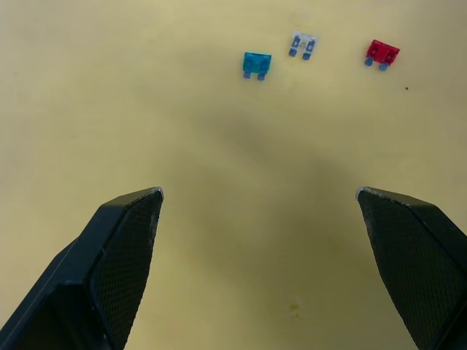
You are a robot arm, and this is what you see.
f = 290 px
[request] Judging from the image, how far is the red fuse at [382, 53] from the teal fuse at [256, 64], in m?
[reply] 0.08
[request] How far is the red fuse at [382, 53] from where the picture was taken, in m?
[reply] 0.19
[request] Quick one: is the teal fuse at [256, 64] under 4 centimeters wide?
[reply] yes
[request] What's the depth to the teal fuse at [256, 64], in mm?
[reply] 193
